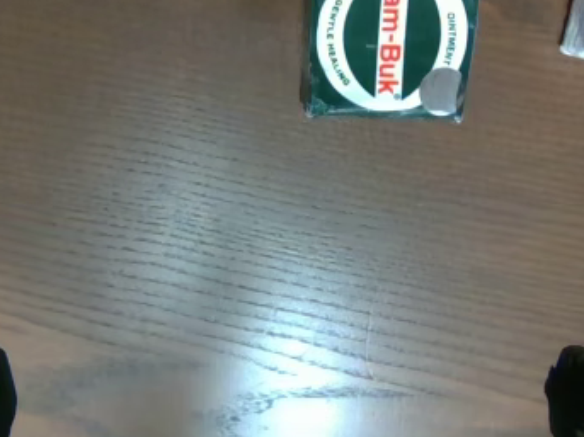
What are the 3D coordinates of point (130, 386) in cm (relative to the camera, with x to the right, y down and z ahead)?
(-8.1, 8.4, 27.9)

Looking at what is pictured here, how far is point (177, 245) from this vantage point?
25.3cm

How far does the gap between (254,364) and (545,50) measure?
0.631ft

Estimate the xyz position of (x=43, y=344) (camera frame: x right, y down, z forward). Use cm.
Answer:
(-12.3, 6.2, 27.1)

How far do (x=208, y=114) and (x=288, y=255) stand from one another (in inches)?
2.88

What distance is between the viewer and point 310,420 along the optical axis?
285mm

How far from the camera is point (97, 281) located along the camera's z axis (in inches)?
10.21

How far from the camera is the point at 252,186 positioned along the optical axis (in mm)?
244

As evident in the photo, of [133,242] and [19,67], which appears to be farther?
[133,242]

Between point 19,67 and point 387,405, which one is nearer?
point 19,67

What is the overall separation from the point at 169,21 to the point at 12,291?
149 mm

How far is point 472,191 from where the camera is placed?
24.5cm

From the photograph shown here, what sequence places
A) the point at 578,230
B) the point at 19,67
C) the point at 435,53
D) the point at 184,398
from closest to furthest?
1. the point at 435,53
2. the point at 19,67
3. the point at 578,230
4. the point at 184,398

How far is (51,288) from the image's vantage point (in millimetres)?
261

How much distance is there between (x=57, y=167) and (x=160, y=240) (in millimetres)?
56

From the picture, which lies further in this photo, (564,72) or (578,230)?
(578,230)

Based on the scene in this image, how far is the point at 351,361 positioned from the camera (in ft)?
0.90

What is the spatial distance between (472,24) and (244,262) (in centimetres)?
13.9

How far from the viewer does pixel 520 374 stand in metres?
0.28

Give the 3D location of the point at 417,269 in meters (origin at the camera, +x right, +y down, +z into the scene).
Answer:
(0.057, 0.023, 0.257)

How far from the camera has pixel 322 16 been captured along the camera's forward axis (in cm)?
19.7

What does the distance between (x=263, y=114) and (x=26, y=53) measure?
0.337 ft

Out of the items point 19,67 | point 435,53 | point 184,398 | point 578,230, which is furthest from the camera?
point 184,398
